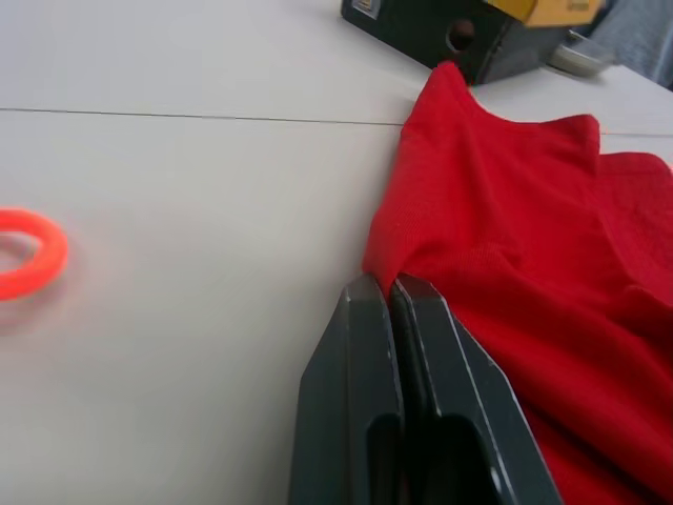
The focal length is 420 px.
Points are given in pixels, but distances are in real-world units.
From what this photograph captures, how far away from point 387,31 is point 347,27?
34mm

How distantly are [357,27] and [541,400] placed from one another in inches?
12.03

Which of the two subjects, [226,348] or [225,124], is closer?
[226,348]

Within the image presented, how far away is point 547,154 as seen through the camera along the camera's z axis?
0.700 ft

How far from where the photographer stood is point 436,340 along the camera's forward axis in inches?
2.58

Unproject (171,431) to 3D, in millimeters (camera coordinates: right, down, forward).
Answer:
(-32, 35, 80)

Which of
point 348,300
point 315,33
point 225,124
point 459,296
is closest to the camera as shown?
point 348,300

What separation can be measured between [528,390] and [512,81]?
0.996 feet

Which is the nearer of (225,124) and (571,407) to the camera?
(571,407)

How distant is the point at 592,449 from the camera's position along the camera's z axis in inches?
3.40

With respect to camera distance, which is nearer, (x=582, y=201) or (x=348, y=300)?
(x=348, y=300)

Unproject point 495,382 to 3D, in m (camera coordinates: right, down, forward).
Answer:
(0.024, 0.019, 0.061)

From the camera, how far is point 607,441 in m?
0.08

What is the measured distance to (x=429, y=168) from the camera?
6.03 inches

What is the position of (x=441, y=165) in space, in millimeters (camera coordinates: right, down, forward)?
(40, -33, 161)

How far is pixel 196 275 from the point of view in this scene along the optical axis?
0.11 m

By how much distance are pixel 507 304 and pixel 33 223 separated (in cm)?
11.8

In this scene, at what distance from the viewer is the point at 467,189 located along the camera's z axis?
0.526 ft

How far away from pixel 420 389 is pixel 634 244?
0.17 m

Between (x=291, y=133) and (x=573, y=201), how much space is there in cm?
12.6

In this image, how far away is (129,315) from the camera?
3.74 inches

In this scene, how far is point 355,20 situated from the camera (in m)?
0.33

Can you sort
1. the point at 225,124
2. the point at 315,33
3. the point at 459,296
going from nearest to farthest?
the point at 459,296
the point at 225,124
the point at 315,33
